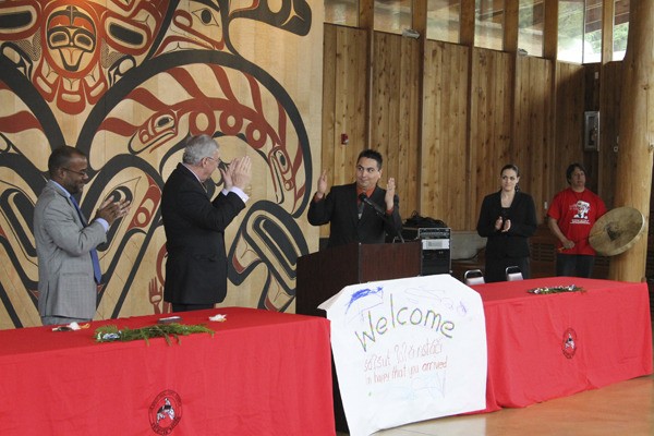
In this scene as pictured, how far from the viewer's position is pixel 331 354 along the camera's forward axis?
14.1 feet

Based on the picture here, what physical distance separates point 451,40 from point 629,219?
4.91 metres

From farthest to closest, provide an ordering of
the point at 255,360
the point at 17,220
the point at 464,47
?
the point at 464,47 → the point at 17,220 → the point at 255,360

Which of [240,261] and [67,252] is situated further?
[240,261]

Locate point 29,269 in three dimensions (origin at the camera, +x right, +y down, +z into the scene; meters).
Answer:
(-1.97, 0.34, 6.04)

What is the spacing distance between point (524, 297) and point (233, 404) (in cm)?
221

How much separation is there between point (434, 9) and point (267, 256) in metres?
5.88

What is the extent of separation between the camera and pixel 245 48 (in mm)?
6980

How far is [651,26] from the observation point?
7984 millimetres

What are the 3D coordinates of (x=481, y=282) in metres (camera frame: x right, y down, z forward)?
(1.04, 0.44, 6.11)

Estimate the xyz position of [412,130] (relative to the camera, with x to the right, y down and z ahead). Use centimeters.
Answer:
(108, -111, 1148)

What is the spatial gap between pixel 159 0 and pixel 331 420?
12.1ft

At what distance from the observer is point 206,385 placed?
3.68 m

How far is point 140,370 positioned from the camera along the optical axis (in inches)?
137

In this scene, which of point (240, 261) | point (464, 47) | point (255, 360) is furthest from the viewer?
point (464, 47)

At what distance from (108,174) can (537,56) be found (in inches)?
329

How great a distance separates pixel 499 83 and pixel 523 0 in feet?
4.59

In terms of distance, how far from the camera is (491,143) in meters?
12.3

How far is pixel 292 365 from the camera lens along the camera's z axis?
13.1 ft

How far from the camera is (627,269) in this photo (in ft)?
26.7

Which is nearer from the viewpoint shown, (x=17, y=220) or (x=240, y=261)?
(x=17, y=220)

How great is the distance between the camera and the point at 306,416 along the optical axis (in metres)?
4.08

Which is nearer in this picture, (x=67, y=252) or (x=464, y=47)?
(x=67, y=252)
